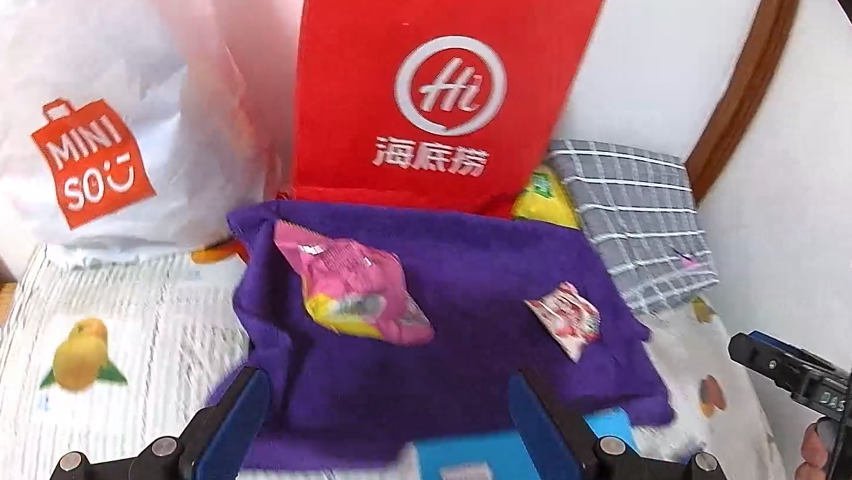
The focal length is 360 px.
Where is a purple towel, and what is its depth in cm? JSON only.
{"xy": [454, 378], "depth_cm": 25.5}
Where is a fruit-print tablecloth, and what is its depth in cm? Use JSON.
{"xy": [118, 326], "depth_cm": 22.2}
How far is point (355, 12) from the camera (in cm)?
18.7
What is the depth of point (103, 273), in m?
0.247
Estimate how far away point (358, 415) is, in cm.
22.3
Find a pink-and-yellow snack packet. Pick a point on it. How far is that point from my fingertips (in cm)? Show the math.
Where the fingertips would meet: pixel (388, 370), depth: about 13.1 cm
Pink-and-yellow snack packet: pixel (356, 288), depth: about 21.4 cm
Forward = object depth - fingertip depth = 21.4 - 13.1 = 8.3 cm
Right of the fingertips: about -1.9 cm
Down from the fingertips: about -2.7 cm
Total distance = sqrt(forward^2 + right^2 + down^2) = sqrt(8.3^2 + (-1.9)^2 + (-2.7)^2) = 8.9 cm
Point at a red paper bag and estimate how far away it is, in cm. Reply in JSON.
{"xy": [437, 90], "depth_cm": 24.0}
